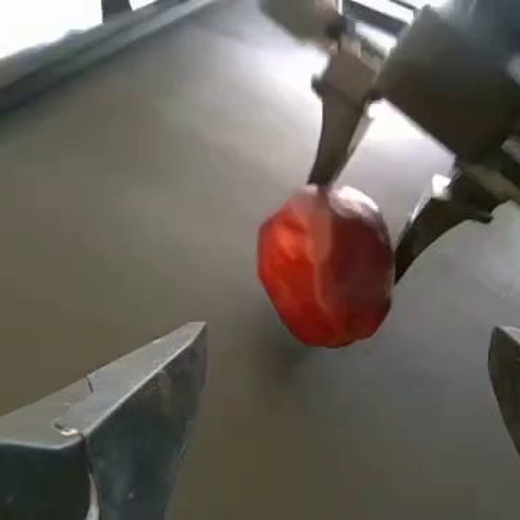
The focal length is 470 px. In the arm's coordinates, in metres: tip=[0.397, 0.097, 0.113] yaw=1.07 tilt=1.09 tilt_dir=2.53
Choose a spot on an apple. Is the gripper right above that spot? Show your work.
Apple: pixel (327, 266)
Where the gripper would land: (261, 498)
Gap right in the image ≈ 0.017 m
Gap up in the image ≈ 0.080 m
Image right, in the arm's axes = (cos(yaw), sin(yaw)) = (cos(1.07), sin(1.07)) = (0.480, 0.877)
Image up, in the arm's axes = (-sin(yaw), cos(yaw)) = (-0.877, 0.480)
Move = gap right × image right + gap up × image up = 0.017 × (0.480, 0.877) + 0.080 × (-0.877, 0.480) = (-0.062, 0.053) m
New position = tip + move = (0.397, 0.097) + (-0.062, 0.053) = (0.335, 0.150) m
Distance to move = √((-0.062)² + 0.053²) = 0.082 m
Lined up (within 0.02 m)? 0.082 ≥ 0.02, so no
